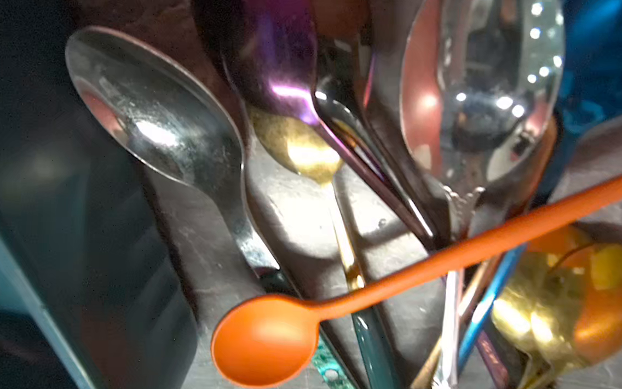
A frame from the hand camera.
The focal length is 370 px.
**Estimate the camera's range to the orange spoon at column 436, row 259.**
About 0.12 meters from the camera.

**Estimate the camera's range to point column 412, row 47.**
About 0.10 meters from the camera.

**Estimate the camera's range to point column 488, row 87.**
About 0.09 meters from the camera.

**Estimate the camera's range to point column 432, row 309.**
About 0.15 meters from the camera.

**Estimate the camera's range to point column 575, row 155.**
About 0.11 meters from the camera.

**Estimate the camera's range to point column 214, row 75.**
About 0.13 meters from the camera.

